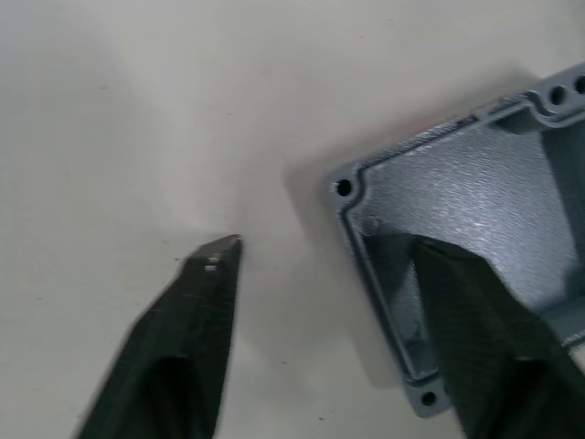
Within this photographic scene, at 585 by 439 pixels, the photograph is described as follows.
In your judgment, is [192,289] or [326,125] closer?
[192,289]

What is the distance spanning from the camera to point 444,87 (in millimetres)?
100

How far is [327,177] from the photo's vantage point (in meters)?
0.090

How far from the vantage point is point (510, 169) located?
101 mm

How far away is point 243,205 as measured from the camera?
0.099 meters

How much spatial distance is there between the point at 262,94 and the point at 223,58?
0.014 metres

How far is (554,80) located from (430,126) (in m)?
0.033

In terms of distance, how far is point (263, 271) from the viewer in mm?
101

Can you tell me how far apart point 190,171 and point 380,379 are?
8.1 cm

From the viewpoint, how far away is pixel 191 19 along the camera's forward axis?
9.3 cm

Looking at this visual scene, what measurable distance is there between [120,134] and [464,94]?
0.095 meters

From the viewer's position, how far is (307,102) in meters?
0.098

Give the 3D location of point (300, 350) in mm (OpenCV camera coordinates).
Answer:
(2, 38, 103)

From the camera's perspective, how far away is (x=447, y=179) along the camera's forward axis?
99 millimetres

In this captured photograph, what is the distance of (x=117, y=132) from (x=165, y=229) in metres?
0.028

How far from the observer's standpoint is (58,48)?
9.1cm

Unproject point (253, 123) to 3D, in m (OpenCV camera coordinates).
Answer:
(-0.011, -0.025, 0.097)

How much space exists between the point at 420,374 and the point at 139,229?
0.279ft

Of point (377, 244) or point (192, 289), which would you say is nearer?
point (192, 289)

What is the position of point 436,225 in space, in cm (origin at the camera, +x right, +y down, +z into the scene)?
(4.0, 0.2, 10.0)
